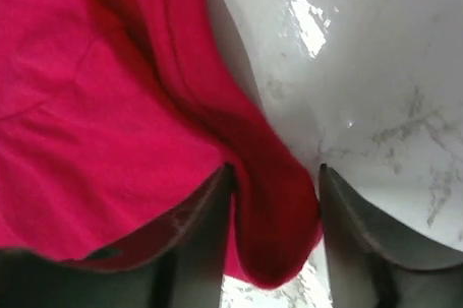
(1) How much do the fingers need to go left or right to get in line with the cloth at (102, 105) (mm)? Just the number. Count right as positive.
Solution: -69
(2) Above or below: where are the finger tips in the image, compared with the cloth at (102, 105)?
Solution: below
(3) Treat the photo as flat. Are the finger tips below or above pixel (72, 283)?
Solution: above
